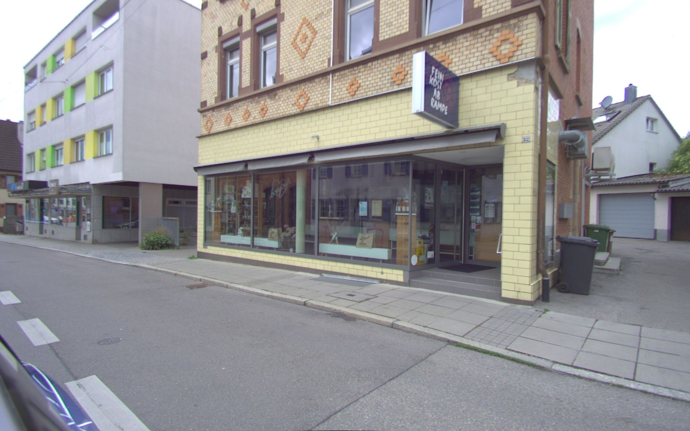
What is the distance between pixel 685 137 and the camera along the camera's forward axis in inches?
955

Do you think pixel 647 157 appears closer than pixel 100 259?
No

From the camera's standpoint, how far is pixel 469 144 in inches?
250

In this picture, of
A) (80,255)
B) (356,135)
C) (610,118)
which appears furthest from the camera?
(80,255)

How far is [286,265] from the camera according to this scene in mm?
9297

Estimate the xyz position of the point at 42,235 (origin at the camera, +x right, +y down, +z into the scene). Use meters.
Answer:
(-21.09, 1.42, 25.47)

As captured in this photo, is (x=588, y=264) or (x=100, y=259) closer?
(x=588, y=264)

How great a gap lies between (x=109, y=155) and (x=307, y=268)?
14090mm

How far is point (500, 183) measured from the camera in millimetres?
10717

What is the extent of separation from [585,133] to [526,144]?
125 inches

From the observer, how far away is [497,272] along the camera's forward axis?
8.08 metres

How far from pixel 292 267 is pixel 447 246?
406 cm

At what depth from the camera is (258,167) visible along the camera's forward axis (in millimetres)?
9812

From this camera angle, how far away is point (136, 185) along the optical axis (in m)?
20.4

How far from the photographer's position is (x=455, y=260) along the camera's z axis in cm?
819

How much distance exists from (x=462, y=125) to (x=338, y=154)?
2.73m

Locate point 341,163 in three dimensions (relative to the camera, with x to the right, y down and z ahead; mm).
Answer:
(47, -1131, 8171)

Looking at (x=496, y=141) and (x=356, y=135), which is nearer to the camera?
(x=496, y=141)

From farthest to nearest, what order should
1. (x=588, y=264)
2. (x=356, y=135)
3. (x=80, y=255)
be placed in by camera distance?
(x=80, y=255), (x=356, y=135), (x=588, y=264)

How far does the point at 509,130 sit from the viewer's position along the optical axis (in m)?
5.92

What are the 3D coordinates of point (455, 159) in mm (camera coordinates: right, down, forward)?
(2535, -1164, 7865)

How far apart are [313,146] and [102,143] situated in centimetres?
1585

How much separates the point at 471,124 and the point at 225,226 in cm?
867
